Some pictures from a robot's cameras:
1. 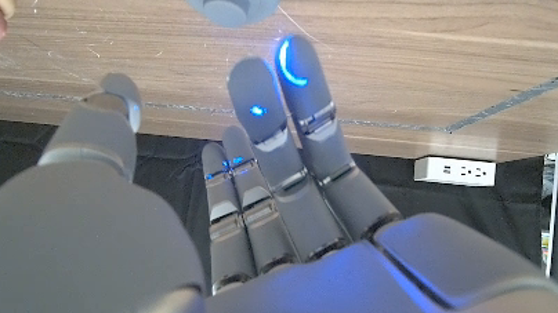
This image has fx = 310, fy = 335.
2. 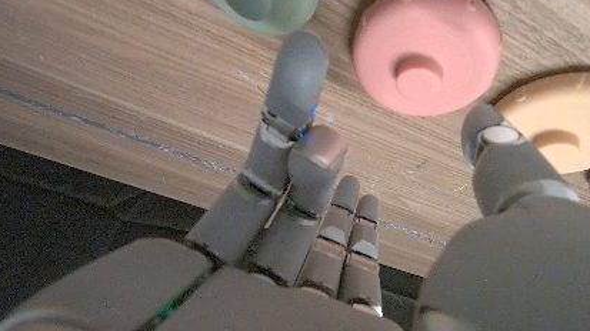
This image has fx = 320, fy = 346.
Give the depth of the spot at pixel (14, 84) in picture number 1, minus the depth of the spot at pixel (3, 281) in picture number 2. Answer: -14 centimetres.
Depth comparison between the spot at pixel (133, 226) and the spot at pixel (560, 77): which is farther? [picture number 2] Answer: The spot at pixel (133, 226).
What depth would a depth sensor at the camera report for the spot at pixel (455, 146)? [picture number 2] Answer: About 26 centimetres.
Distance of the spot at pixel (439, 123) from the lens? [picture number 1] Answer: About 43 centimetres.
